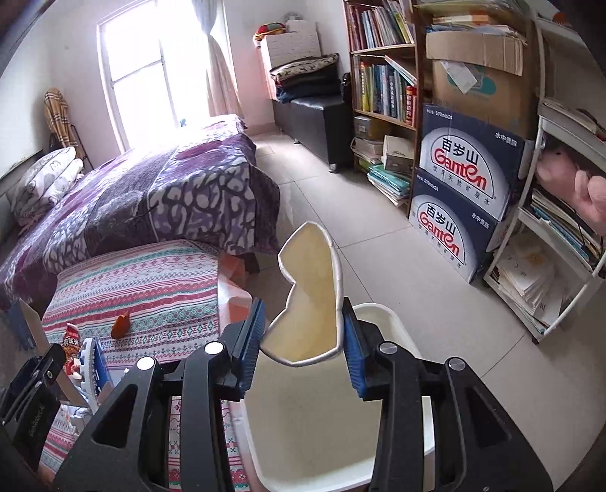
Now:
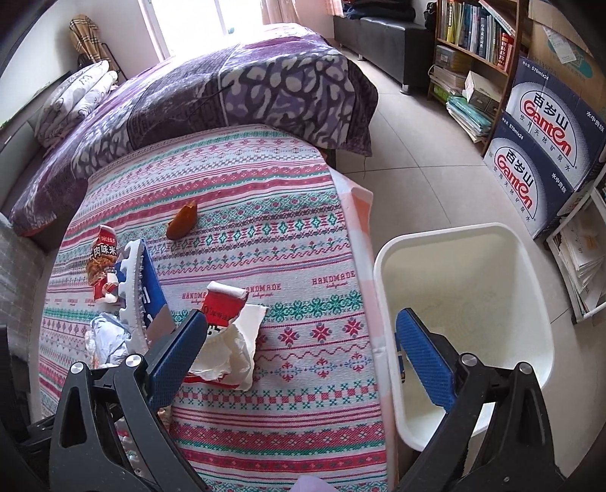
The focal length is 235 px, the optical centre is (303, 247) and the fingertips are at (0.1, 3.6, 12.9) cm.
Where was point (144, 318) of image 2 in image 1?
[96, 389]
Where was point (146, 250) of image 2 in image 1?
[97, 345]
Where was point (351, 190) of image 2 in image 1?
[229, 300]
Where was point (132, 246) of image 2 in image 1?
[87, 342]
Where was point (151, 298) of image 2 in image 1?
[100, 377]
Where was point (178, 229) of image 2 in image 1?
[117, 332]
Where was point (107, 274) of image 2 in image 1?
[73, 358]
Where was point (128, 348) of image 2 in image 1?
[87, 407]
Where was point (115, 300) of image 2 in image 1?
[80, 377]
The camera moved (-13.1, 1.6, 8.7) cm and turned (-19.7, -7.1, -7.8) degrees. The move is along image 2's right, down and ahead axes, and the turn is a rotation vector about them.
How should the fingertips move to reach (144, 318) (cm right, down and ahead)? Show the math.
Match in image 1: (96, 389)
Lens distortion: too large to triangulate
Depth by eye: about 18.3 cm
Right of the camera: about -15.6 cm
Down from the camera: about 6.9 cm
Offset = (right, down, depth) - fingertips = (-15.6, 6.9, 18.3) - (0.1, 3.6, 12.9) = (-15.7, 3.3, 5.4) cm
Between the fingers? no
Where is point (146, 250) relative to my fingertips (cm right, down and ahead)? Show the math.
Match in image 1: (97, 345)
Lens distortion: too large to triangulate
Depth by eye: about 21.7 cm
Right of the camera: about -17.4 cm
Down from the camera: about 0.3 cm
Offset = (right, down, depth) - fingertips = (-17.4, 0.3, 21.7) - (0.1, 3.6, 12.9) = (-17.5, -3.3, 8.8) cm
Between the fingers? no
